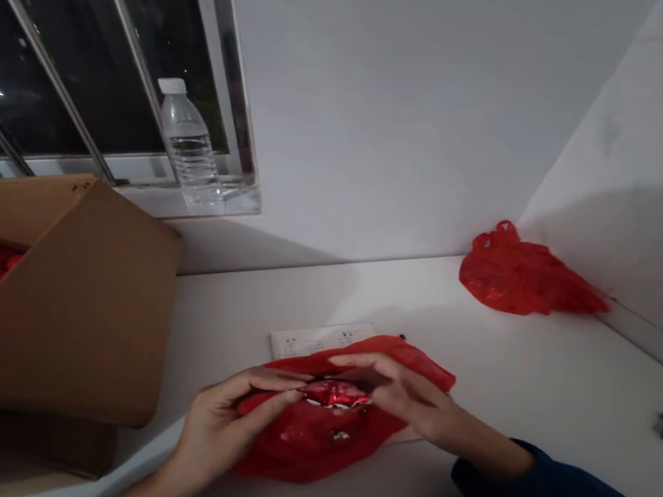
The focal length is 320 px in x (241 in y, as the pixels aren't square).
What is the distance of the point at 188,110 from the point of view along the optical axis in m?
0.47

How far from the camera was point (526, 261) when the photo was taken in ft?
1.96

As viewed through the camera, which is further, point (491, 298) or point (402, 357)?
point (491, 298)

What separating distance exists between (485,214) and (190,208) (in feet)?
1.88

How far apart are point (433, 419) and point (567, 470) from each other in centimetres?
12.7

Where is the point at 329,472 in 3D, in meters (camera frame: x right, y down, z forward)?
(-0.002, 0.290, 0.277)

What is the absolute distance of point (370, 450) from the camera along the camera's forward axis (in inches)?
11.75

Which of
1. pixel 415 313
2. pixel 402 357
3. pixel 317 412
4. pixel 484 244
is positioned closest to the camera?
pixel 317 412

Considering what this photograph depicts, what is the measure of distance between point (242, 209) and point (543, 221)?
1.869ft

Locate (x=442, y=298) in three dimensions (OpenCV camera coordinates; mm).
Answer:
(199, 122, 577)

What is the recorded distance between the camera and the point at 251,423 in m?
0.23

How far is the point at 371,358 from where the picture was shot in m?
0.29

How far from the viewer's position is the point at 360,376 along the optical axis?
287 mm

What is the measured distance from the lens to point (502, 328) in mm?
503

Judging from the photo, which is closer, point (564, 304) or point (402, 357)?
point (402, 357)

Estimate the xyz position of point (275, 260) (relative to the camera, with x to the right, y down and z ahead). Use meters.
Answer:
(-0.113, 0.036, 0.631)

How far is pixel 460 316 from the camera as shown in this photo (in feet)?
1.73

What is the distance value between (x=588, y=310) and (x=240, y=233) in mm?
620

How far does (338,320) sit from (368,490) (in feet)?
0.91

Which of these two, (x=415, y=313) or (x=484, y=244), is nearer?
(x=415, y=313)

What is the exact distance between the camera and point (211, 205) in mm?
576

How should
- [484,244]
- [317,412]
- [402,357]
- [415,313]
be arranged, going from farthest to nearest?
[484,244] → [415,313] → [402,357] → [317,412]

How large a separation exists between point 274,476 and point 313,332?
0.23m
